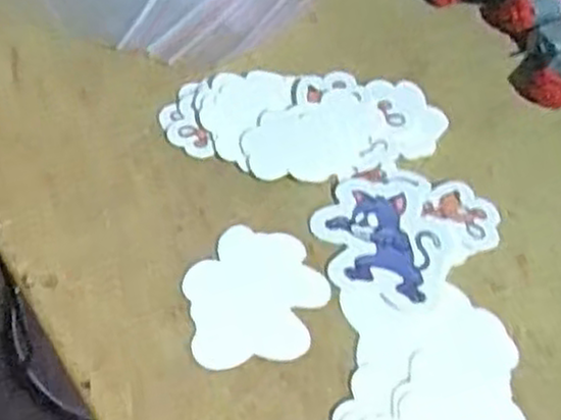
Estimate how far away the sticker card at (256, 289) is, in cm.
30.3
